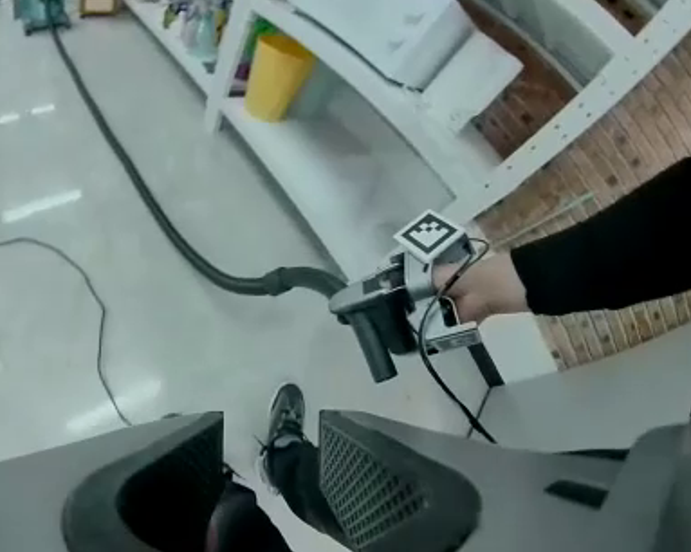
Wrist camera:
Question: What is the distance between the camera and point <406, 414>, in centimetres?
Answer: 99.3

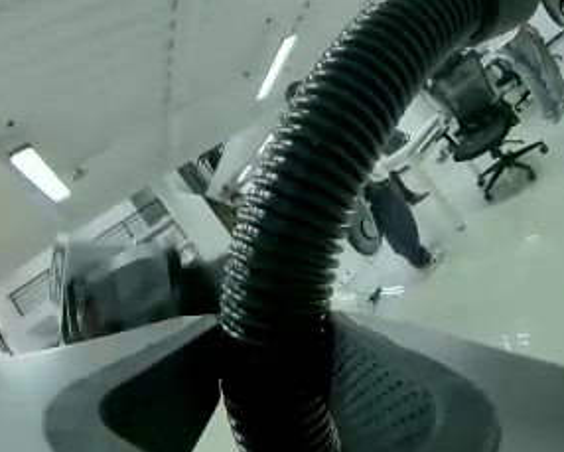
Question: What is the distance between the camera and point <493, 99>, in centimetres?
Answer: 178.5

